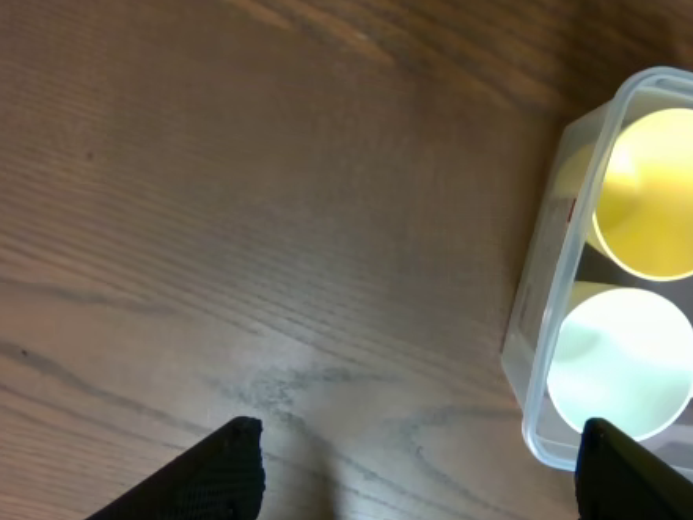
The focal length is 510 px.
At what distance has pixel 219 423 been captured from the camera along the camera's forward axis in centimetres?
33.7

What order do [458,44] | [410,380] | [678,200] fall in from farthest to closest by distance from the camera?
1. [410,380]
2. [458,44]
3. [678,200]

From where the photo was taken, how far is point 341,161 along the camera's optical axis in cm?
30.9

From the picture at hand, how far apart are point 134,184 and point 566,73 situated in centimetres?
26.5

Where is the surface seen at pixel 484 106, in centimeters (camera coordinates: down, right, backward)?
(-9.2, 8.3, -29.9)

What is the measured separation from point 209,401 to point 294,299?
0.086 metres

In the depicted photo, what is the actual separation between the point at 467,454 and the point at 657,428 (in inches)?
5.40

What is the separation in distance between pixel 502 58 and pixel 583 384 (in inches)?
7.52

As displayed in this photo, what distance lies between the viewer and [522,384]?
0.240m

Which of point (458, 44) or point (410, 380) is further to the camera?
point (410, 380)

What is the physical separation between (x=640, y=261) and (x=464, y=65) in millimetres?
151

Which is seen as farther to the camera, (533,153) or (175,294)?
(175,294)

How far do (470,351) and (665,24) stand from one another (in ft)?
0.764

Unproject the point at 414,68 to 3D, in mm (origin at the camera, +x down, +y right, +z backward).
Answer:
(-113, 40, -299)

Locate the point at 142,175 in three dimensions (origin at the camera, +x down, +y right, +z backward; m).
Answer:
(-0.050, -0.118, -0.317)

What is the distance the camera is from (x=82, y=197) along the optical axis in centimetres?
32.1

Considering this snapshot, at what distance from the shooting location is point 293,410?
0.333 meters

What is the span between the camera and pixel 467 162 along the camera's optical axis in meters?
0.304

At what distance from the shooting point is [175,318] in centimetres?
32.9

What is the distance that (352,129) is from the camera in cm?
30.6

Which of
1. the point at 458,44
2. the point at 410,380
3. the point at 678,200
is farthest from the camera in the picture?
the point at 410,380

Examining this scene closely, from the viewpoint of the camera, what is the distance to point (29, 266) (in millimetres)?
329
